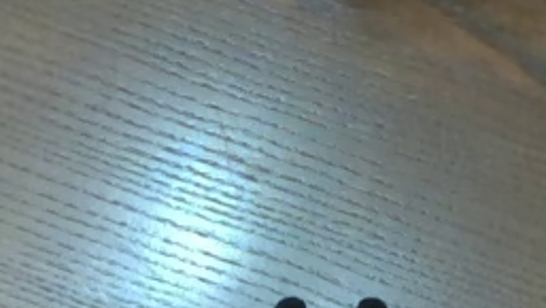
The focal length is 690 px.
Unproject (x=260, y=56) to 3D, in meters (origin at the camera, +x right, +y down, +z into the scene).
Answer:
(-0.003, -0.028, 0.193)

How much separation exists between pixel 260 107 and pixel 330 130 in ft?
0.069

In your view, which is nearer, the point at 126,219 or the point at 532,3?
the point at 532,3

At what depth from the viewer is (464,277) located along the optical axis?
0.677ft

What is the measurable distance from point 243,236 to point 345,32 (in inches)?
2.67

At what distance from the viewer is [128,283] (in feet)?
0.716

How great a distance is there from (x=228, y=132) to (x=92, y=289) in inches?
2.62

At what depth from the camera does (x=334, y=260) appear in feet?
0.685

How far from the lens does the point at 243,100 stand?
19.7cm

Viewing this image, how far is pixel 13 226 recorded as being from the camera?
8.52 inches

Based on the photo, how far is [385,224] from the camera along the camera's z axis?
8.03 inches

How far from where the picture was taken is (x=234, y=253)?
0.694 feet

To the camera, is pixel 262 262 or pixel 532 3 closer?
pixel 532 3

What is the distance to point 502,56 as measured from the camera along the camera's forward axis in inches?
7.31

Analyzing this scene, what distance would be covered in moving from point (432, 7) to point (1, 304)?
159mm

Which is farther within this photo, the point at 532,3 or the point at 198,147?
the point at 198,147

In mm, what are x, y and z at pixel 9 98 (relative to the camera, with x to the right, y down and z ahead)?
(-76, -16, 204)

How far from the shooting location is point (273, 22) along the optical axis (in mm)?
190

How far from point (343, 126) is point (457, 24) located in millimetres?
43

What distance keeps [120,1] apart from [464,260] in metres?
0.124

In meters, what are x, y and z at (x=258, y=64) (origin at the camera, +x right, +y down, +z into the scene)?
(-0.004, -0.025, 0.194)
